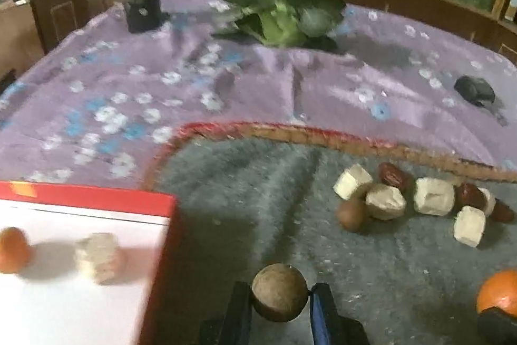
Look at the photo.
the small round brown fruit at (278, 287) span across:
2.0 cm.
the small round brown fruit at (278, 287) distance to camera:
11.0 cm.
